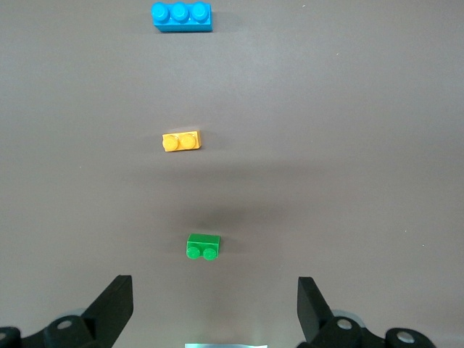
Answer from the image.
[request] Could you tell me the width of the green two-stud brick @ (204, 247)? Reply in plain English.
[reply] Approximately 6.6 centimetres.
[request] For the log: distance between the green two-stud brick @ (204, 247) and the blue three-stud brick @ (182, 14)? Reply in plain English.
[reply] I get 40.9 centimetres.
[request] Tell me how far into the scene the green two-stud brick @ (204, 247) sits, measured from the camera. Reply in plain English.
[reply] 55.1 centimetres from the camera.
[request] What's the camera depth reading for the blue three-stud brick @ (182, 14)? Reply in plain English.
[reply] Its depth is about 43.6 centimetres.
